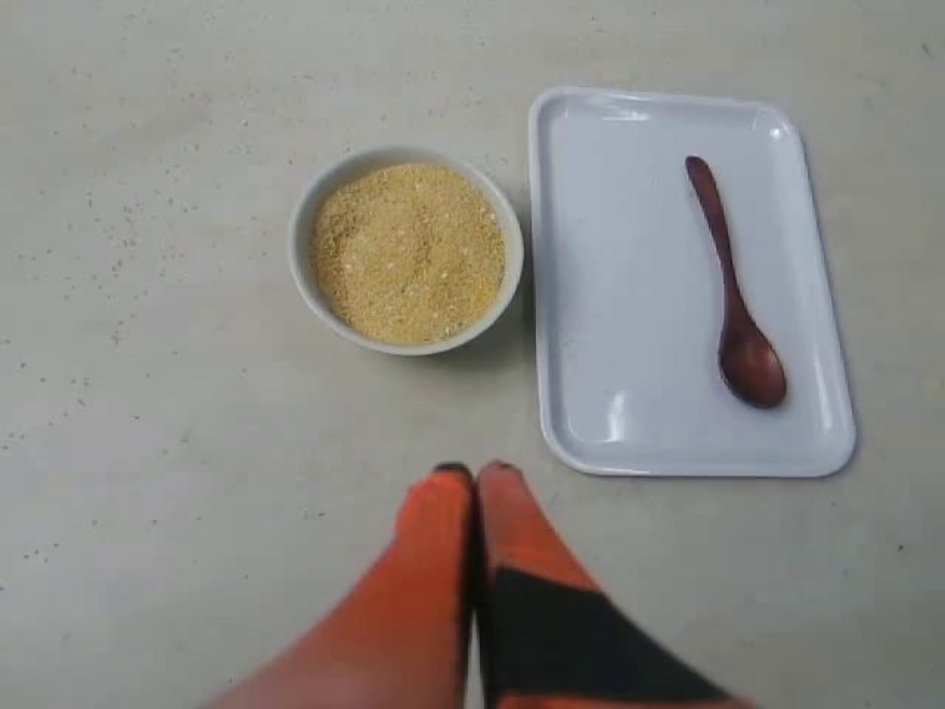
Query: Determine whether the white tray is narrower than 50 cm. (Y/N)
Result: Y.
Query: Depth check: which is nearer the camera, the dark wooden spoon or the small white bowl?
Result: small white bowl
